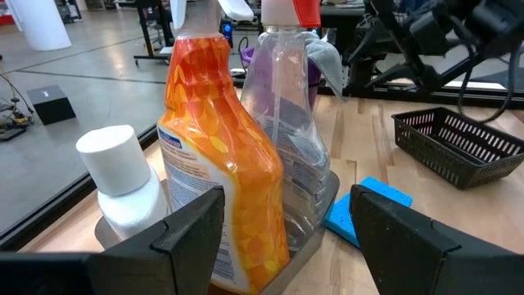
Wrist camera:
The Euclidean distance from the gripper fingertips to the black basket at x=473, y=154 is 0.438 m.
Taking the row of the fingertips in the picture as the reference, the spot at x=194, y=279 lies below it.
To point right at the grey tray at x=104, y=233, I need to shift 0.152 m to the left and 0.093 m down.
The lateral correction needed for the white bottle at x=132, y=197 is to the left.
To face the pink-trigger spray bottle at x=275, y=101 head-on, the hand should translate 0.001 m to the left and 0.019 m up.
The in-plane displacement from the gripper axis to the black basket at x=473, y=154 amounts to 0.317 m to the right and 0.091 m down.
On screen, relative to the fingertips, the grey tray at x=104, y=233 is lower.
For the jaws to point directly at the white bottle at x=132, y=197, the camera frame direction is down.
